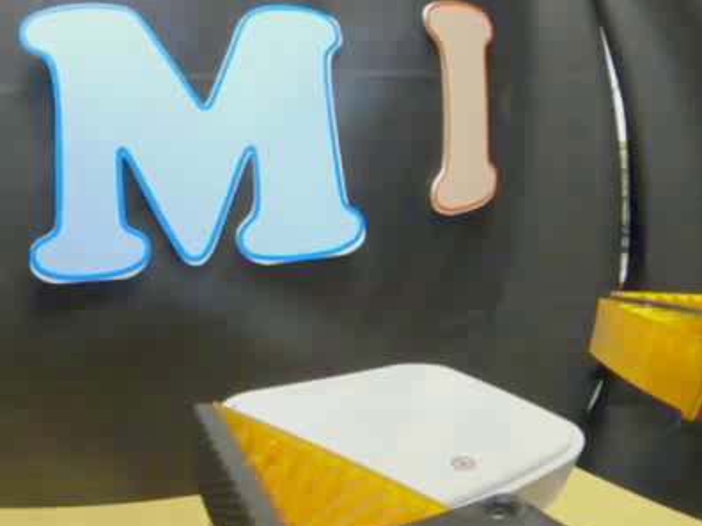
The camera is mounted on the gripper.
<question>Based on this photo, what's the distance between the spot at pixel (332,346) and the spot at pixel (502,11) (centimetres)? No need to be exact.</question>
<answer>71</answer>
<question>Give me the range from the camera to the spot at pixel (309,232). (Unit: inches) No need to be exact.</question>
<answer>27</answer>
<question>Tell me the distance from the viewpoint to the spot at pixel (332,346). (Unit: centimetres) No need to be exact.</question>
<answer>74</answer>
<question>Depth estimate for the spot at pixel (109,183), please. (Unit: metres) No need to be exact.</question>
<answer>0.55</answer>
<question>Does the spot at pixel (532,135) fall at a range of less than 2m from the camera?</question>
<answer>yes</answer>
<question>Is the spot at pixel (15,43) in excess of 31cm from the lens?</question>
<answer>yes</answer>
